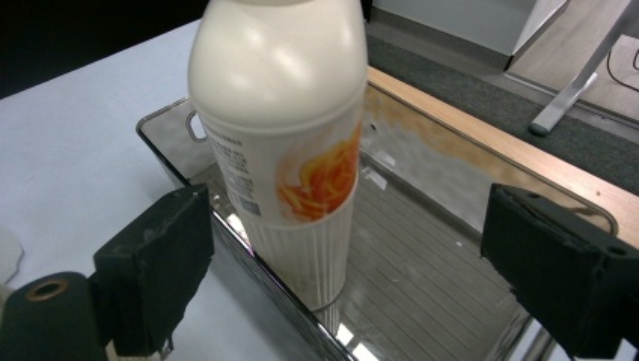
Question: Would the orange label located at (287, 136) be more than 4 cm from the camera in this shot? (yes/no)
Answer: Yes.

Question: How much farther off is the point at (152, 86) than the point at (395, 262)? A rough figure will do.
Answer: 15 cm.

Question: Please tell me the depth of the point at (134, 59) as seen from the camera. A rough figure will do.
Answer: 42 cm.

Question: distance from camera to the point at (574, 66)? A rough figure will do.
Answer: 146 cm.

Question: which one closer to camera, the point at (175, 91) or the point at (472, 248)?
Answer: The point at (472, 248).

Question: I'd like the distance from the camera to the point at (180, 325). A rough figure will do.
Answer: 22 cm.

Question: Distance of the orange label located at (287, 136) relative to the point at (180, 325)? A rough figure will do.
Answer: 19 cm.

